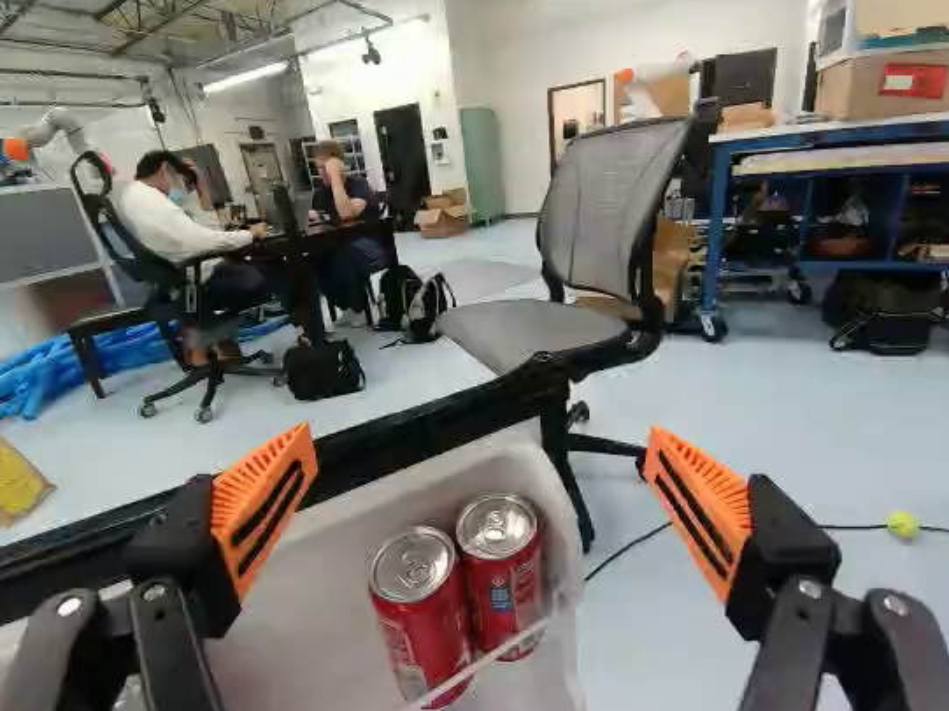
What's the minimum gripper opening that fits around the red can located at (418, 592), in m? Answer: approx. 0.051 meters
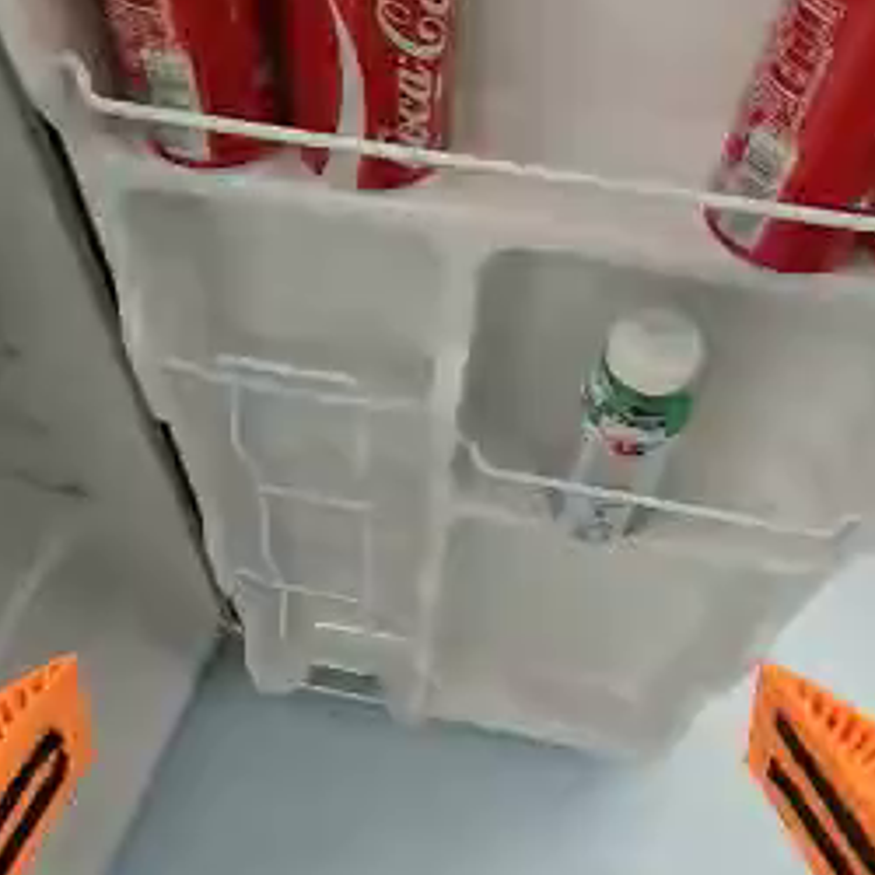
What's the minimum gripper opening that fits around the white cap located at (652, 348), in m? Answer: approx. 0.039 meters
